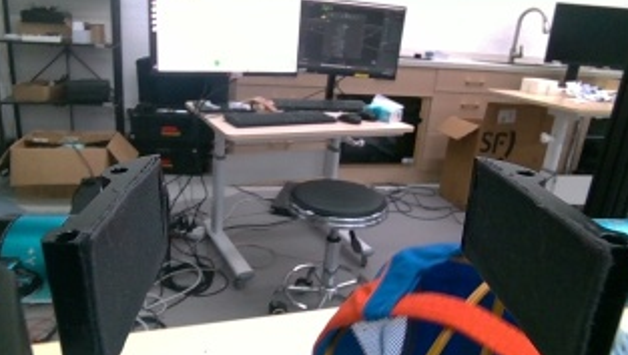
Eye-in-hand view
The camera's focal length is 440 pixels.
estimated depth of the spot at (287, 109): 1.8 m
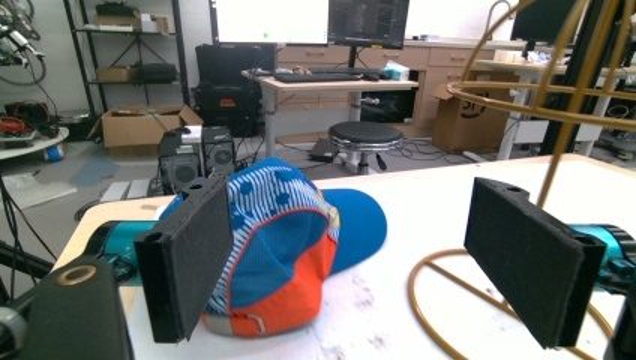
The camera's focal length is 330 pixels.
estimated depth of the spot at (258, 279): 0.2 m
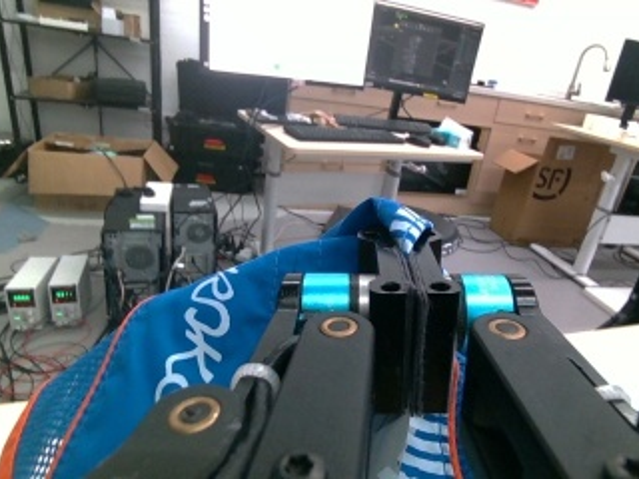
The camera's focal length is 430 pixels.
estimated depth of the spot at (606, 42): 3.1 m
